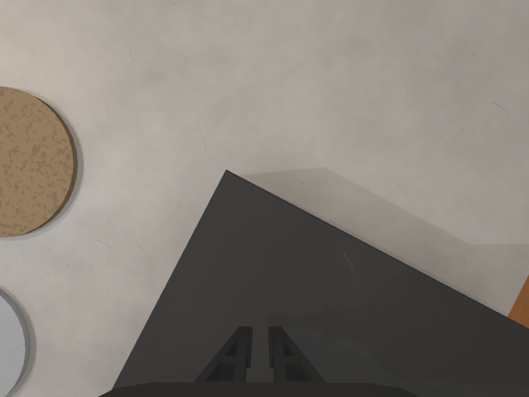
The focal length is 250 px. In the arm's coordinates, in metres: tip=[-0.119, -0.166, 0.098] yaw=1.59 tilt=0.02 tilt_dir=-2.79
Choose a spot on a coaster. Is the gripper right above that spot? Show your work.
Coaster: pixel (32, 163)
Going straight down, the gripper lands at: (260, 320)
Offset right in the picture ≈ -0.145 m
Offset up in the picture ≈ 0.078 m
Picture right, in the arm's axes = (cos(yaw), sin(yaw)) = (cos(1.59), sin(1.59)) = (-0.019, 1.000)
Picture up, in the arm's axes = (-sin(yaw), cos(yaw)) = (-1.000, -0.019)
Move = offset right · picture right + offset up · picture up = -0.145 · (-0.019, 1.000) + 0.078 · (-1.000, -0.019) = (-0.075, -0.146) m
New position = tip + move = (-0.119, -0.166) + (-0.075, -0.146) = (-0.194, -0.312) m
Distance to move = √((-0.075)² + (-0.146)²) = 0.164 m
Lined up (within 0.02 m)? 0.164 ≥ 0.02, so no
